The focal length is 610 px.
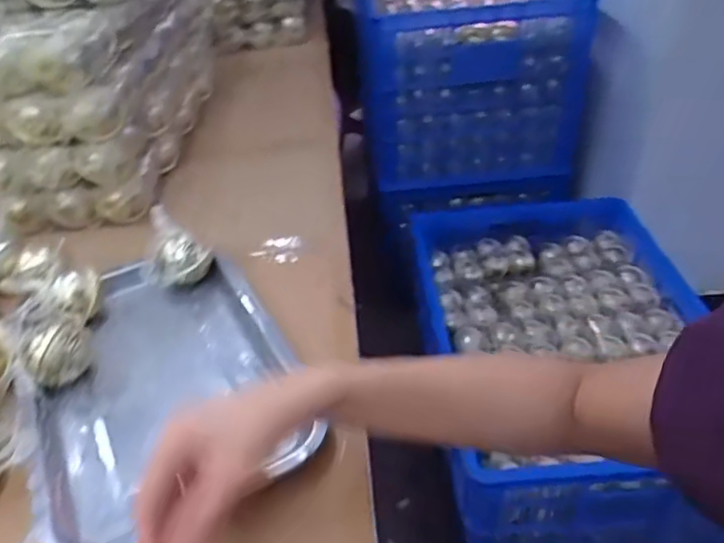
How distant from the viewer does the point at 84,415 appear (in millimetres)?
494

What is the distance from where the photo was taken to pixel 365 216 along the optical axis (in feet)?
5.14

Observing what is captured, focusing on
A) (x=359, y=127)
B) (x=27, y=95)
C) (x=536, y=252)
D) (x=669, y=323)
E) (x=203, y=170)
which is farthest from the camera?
(x=359, y=127)

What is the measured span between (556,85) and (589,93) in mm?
184

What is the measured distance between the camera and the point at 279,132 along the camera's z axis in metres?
0.87

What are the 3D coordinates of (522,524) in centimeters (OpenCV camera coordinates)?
(24.8, 39.3, 96.2)

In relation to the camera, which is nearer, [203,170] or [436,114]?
[203,170]

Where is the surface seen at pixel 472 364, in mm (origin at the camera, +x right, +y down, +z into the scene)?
(76, 64, 427)

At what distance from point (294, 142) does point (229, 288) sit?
0.33 metres

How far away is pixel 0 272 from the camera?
23.72 inches

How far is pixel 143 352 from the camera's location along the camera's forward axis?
21.51 inches

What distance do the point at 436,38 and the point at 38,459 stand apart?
1143 mm

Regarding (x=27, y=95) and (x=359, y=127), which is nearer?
(x=27, y=95)

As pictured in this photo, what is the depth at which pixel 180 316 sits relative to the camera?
0.59 m

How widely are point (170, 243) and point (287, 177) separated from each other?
9.36 inches

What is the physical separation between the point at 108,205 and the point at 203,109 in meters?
0.33

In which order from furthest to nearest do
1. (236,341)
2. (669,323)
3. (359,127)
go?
1. (359,127)
2. (669,323)
3. (236,341)

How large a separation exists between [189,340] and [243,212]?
0.768ft

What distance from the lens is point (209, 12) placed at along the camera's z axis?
1.15 m

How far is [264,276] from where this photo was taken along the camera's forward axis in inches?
24.12

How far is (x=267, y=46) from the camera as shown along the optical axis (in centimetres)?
120.2

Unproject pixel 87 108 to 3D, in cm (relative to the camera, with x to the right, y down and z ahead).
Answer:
(-28.0, -16.7, 60.4)

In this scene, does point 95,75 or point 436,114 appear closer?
point 95,75
